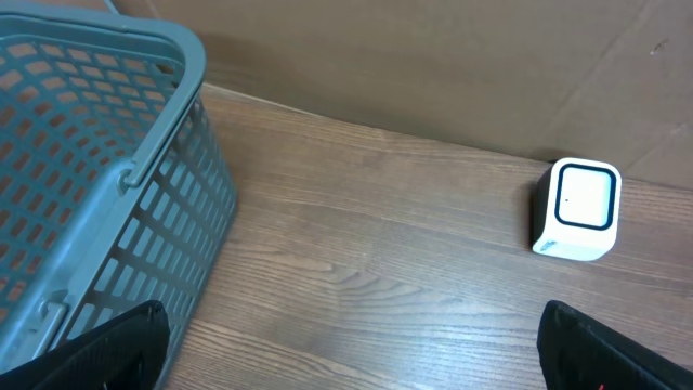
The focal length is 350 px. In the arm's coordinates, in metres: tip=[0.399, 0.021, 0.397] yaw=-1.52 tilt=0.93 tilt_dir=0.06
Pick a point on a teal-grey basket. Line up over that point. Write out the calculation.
Teal-grey basket: at (119, 191)
Spot straight below the gripper: (348, 365)
Offset right in the picture ~ -0.181 m
Offset up in the picture ~ 0.115 m
Picture right, in the arm's axes = (cos(yaw), sin(yaw)) = (cos(-1.52), sin(-1.52)) = (0.051, -0.999)
Picture up, in the arm's axes = (-sin(yaw), cos(yaw)) = (0.999, 0.051)
Move = offset right * picture right + offset up * picture up = -0.181 * (0.051, -0.999) + 0.115 * (0.999, 0.051) = (0.106, 0.187) m
New position = tip + move = (0.399, 0.021) + (0.106, 0.187) = (0.505, 0.208) m
Length of the move = sqrt(0.106**2 + 0.187**2) = 0.215 m
Lined up already (within 0.02 m)? 0.215 >= 0.02, so no
